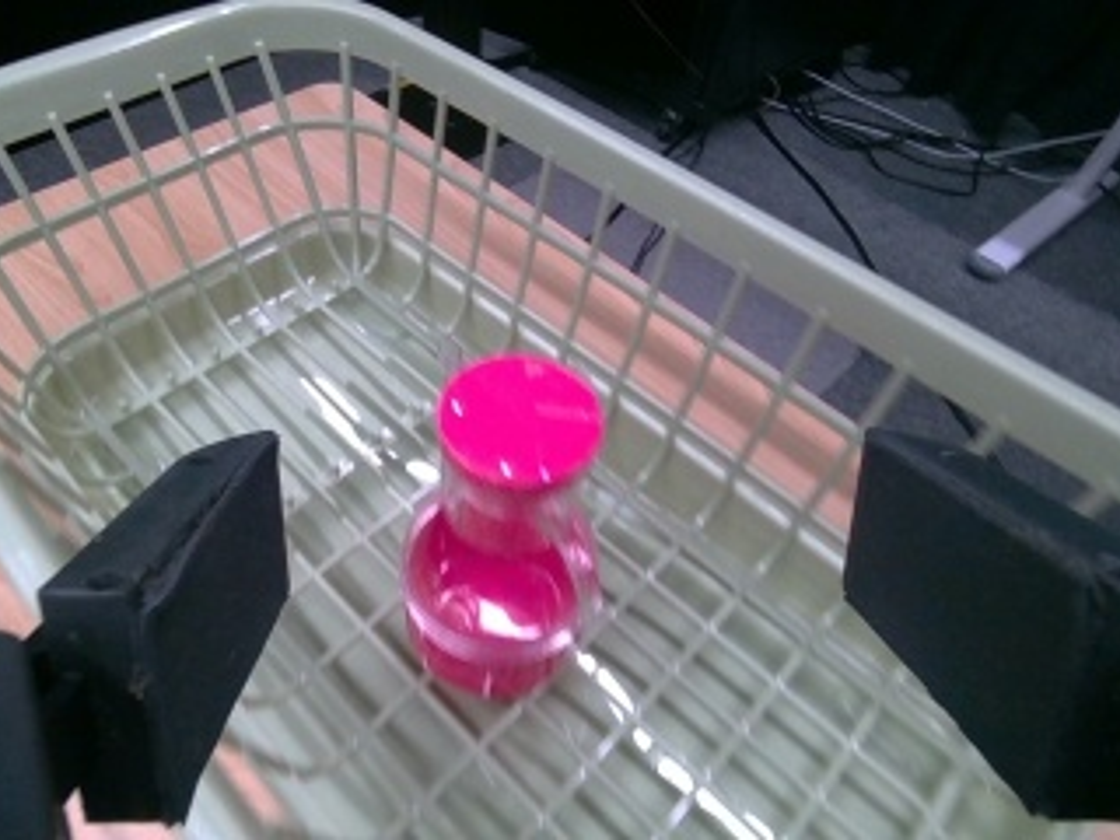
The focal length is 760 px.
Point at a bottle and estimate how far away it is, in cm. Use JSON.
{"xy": [502, 544], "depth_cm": 21.1}
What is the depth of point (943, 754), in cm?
26.3
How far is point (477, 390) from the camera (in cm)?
19.8
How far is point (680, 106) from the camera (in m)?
1.62
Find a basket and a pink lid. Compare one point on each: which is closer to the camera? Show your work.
Basket: pixel (134, 306), depth: about 33.6 cm
Pink lid: pixel (523, 407), depth: about 19.4 cm
Comparison: 19.4 < 33.6
Closer to the camera: pink lid
